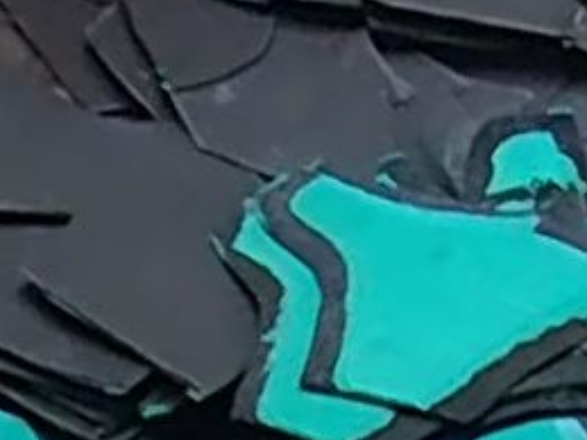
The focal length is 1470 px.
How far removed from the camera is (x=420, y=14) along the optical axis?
0.526 meters

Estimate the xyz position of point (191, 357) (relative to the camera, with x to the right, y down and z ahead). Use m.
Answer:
(-0.030, 0.040, 0.429)

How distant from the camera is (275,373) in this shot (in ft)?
1.355

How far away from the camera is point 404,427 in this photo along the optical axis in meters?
0.390

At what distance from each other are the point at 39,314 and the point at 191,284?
0.046 meters

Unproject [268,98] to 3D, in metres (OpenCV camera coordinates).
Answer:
(-0.008, -0.042, 0.522)

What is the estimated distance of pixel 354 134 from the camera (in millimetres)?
511

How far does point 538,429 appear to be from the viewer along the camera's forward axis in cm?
39.0

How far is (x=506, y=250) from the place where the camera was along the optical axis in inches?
16.57

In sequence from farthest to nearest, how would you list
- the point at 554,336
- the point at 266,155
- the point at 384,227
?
the point at 266,155 → the point at 384,227 → the point at 554,336

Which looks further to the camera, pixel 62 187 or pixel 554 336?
pixel 62 187

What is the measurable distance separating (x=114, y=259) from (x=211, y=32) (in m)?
0.121

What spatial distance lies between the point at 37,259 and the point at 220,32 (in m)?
0.130

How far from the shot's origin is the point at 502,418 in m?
0.392

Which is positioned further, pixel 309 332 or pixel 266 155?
pixel 266 155

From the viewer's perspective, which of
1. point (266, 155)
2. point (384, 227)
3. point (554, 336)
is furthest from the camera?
point (266, 155)

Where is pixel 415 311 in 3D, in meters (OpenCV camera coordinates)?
(0.034, 0.026, 0.410)

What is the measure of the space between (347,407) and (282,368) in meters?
0.024

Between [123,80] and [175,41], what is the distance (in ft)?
0.081

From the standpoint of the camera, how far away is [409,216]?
444 mm

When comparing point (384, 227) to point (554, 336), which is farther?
point (384, 227)

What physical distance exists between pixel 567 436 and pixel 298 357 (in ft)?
0.258

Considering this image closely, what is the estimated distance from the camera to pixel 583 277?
0.404 meters
